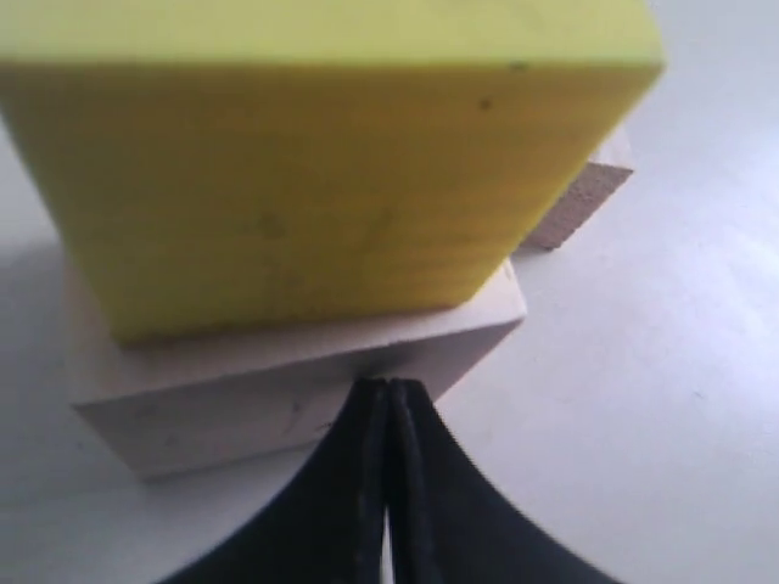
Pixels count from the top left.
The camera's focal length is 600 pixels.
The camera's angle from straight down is 28 deg.
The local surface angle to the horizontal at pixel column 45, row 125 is 88 deg.
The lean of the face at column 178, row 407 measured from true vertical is 0 deg.
